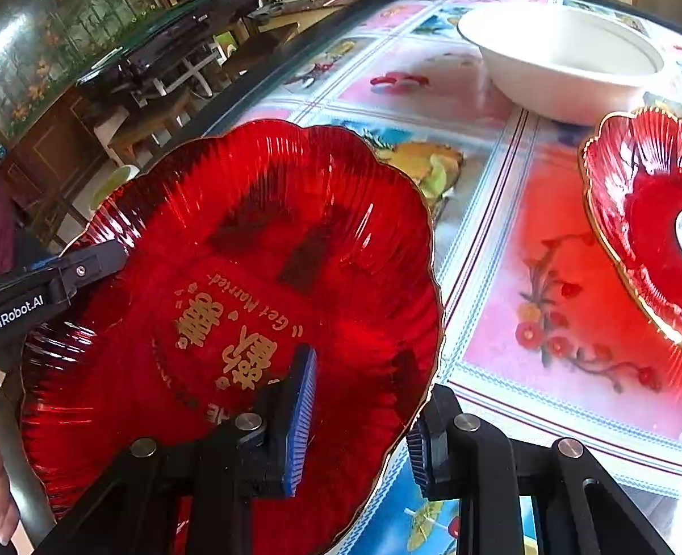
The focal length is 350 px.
From this vantage point, how far off is the large red plate near column 245, row 300? Use meters. A rough figure will do.
0.16 metres
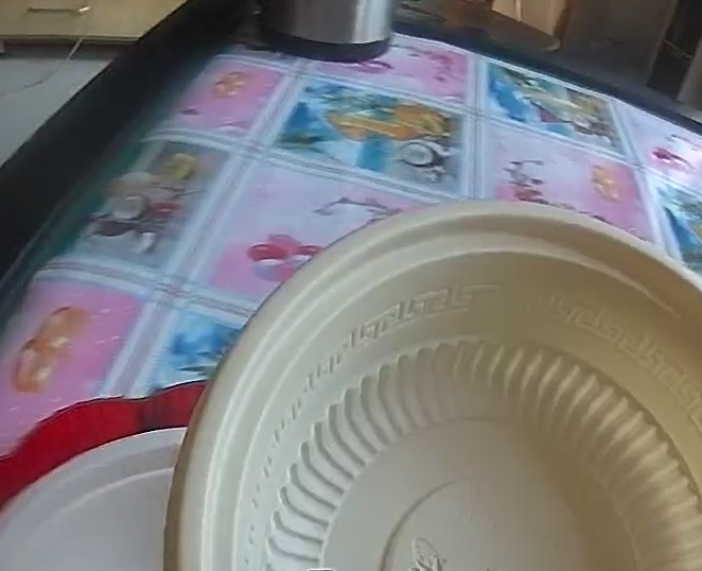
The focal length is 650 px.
From this vantage point, how far off is the white plate near column 44, row 563? Use meters. A rough figure will do.
0.15 metres
